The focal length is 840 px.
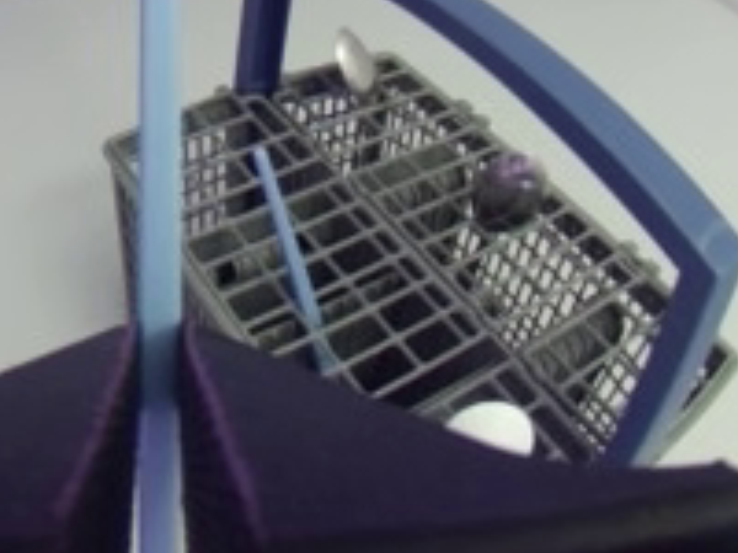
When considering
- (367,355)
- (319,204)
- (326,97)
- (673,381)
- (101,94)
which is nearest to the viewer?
(673,381)

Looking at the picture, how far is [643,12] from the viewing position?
0.706m

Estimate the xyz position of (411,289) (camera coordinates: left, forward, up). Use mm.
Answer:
(-14, 285, -5)

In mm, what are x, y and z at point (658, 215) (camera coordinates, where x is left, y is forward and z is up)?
(-70, 192, 12)

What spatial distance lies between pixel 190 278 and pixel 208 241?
2.7cm

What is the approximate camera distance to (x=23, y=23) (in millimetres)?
582

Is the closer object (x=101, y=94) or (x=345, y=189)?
(x=345, y=189)

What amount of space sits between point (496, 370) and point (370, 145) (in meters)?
0.120

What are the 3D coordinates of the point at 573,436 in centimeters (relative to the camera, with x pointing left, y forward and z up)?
(-6.5, 25.4, -5.1)

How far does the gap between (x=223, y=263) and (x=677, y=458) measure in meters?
0.253

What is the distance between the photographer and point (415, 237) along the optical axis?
30.9cm

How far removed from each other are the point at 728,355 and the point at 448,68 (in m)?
0.375

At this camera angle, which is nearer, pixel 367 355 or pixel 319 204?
pixel 367 355

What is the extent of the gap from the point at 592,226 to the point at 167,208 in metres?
0.248

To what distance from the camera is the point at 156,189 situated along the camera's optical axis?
101 millimetres

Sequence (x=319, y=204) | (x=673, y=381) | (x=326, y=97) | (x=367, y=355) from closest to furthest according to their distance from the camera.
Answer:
1. (x=673, y=381)
2. (x=367, y=355)
3. (x=319, y=204)
4. (x=326, y=97)

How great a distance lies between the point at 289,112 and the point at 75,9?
0.353 m

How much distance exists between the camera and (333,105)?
1.172ft

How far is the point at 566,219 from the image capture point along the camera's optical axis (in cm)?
32.6

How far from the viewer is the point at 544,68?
214 mm

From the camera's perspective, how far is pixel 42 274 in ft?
1.379

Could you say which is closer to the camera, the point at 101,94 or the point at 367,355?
the point at 367,355

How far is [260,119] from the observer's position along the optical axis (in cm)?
34.6
